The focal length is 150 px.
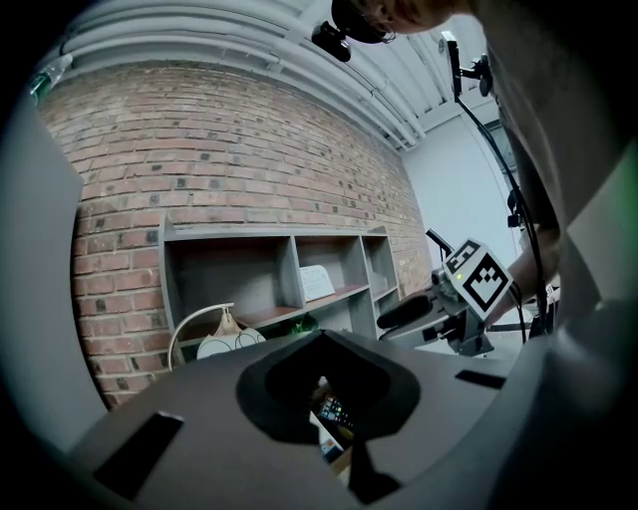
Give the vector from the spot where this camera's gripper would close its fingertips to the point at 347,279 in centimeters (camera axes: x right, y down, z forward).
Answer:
(11.8, 5.5, 56.4)

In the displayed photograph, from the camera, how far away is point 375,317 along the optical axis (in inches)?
22.69

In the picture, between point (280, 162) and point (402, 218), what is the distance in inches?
46.99

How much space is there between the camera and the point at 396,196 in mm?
1333

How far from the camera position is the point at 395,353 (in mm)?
61

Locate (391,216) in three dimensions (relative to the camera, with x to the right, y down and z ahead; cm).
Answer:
(59.4, -32.6, 116.1)

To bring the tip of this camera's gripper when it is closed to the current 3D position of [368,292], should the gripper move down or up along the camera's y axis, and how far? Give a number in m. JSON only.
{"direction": "down", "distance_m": 0.096}

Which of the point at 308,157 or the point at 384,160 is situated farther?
the point at 384,160

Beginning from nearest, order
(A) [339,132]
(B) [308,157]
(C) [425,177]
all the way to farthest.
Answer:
1. (B) [308,157]
2. (A) [339,132]
3. (C) [425,177]

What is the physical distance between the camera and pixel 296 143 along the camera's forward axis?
0.678m

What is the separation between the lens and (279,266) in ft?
1.582

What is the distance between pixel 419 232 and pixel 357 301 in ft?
4.844

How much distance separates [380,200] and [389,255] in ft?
1.816

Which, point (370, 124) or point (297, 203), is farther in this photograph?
point (370, 124)

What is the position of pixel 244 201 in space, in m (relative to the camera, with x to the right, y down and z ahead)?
(-0.267, -0.192, 0.485)

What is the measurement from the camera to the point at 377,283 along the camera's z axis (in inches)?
27.19

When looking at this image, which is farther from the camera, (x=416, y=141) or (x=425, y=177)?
(x=425, y=177)

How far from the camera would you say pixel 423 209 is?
1.794 meters

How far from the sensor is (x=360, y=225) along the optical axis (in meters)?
0.864

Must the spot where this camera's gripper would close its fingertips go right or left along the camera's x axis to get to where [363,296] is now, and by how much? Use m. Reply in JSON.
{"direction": "right", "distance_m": 0.176}

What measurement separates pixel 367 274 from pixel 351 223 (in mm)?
342

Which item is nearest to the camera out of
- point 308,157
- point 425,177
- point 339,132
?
point 308,157

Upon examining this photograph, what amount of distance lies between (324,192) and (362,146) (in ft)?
2.729

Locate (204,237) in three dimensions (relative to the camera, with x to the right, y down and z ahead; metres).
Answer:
(-0.248, -0.039, 0.278)

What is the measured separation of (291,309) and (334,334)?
1.115 feet

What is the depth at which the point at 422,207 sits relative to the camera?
1796 mm

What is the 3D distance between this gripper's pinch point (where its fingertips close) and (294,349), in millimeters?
42
